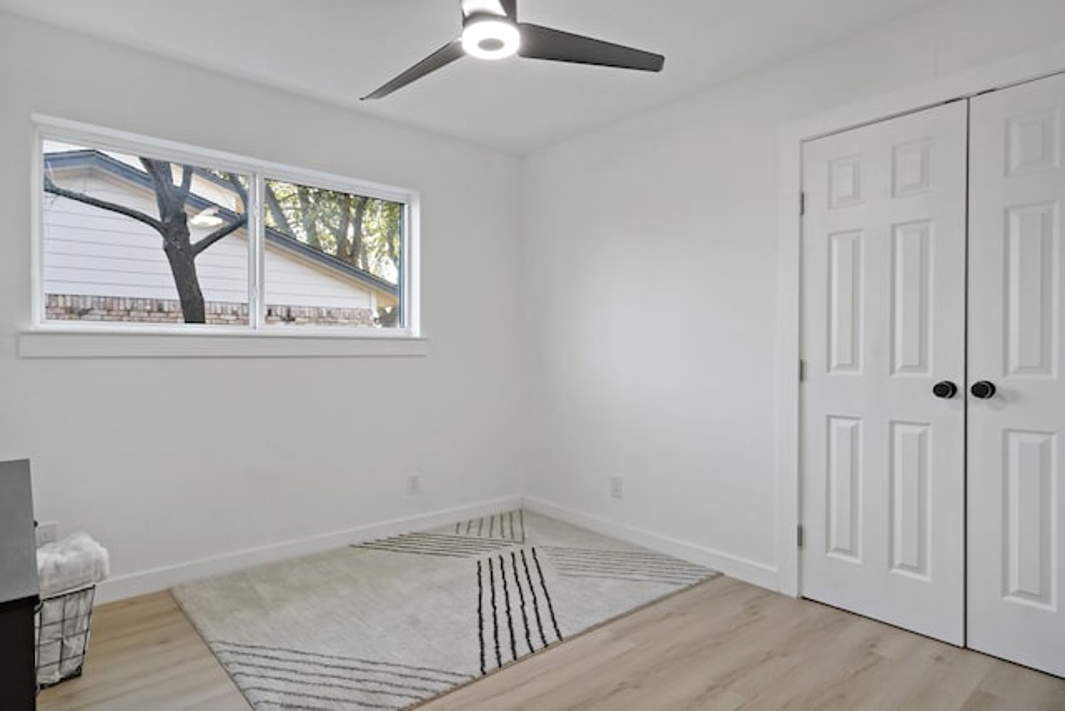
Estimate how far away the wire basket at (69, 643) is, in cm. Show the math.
Edges: (94, 584), (39, 688)
Actual span ≈ 40.2 cm
Span in pixels = √((94 - 39)² + (688 - 584)²) = 118 px
Focal length ≈ 600 px
Distance = focal length × actual span / span in pixels = 600 × 40.2 / 118 = 204.4 cm
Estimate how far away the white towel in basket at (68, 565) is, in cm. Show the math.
Edges: (37, 572), (108, 552)
Actual span ≈ 25.5 cm
Span in pixels = √((108 - 37)² + (572 - 552)²) = 74 px
Distance = focal length × actual span / span in pixels = 600 × 25.5 / 74 = 206.8 cm
